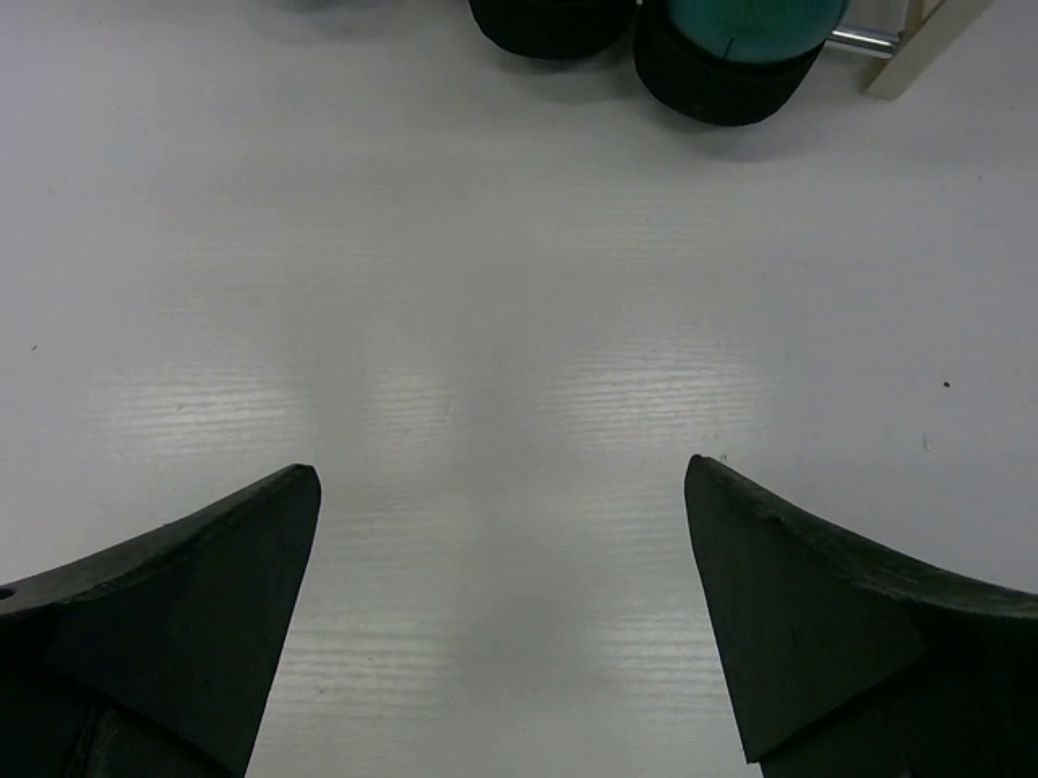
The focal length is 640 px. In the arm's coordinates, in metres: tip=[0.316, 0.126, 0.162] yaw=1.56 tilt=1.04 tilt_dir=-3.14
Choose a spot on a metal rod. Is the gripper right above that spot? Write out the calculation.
Metal rod: at (866, 41)
Spot straight below the gripper: (520, 489)
Offset right in the image ≈ 0.152 m
Offset up in the image ≈ 0.188 m
Image right, in the arm's axes = (cos(yaw), sin(yaw)) = (cos(1.56), sin(1.56)) = (0.011, 1.000)
Image up, in the arm's axes = (-sin(yaw), cos(yaw)) = (-1.000, 0.011)
Move = offset right × image right + offset up × image up = 0.152 × (0.011, 1.000) + 0.188 × (-1.000, 0.011) = (-0.186, 0.154) m
Goal = tip + move = (0.316, 0.126) + (-0.186, 0.154) = (0.130, 0.280) m
Length of the move = √((-0.186)² + 0.154²) = 0.241 m
Lined up (within 0.02 m)? 0.241 ≥ 0.02, so no
